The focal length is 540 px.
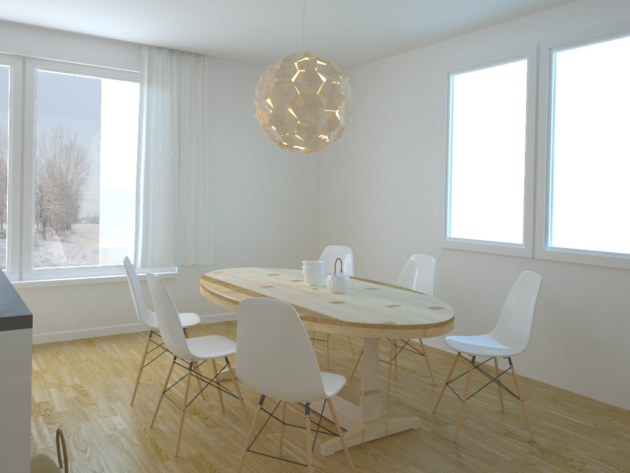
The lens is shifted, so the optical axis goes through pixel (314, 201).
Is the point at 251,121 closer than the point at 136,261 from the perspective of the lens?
No

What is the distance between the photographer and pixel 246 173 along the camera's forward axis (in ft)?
19.0

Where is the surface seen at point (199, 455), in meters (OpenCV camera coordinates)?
(-0.58, 1.27, 2.74)

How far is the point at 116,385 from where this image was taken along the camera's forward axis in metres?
3.72

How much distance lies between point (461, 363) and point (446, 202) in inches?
52.4

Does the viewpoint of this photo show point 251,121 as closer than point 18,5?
No

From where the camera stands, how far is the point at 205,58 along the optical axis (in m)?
5.44

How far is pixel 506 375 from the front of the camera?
410 cm

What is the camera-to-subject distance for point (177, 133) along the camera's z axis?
5.26m

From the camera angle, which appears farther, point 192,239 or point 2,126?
point 192,239

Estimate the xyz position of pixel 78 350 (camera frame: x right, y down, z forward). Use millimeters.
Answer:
(-1963, 1232, 4518)

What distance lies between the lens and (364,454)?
9.16ft

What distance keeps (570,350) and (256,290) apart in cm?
223

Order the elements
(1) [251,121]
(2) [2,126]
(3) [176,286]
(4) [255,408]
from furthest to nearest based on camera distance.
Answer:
(1) [251,121], (3) [176,286], (2) [2,126], (4) [255,408]

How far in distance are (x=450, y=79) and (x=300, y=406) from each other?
293 cm

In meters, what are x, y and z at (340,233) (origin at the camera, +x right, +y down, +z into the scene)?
(0.28, 0.34, 6.00)

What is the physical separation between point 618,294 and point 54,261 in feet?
14.7

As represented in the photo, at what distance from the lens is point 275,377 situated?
2.26 m

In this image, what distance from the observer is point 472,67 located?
4479mm

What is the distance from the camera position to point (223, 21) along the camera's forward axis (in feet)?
14.3

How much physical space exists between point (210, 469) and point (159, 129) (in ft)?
11.1

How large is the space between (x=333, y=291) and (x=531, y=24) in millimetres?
2510

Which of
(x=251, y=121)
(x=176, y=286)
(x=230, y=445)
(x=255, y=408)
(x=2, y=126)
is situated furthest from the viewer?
(x=251, y=121)
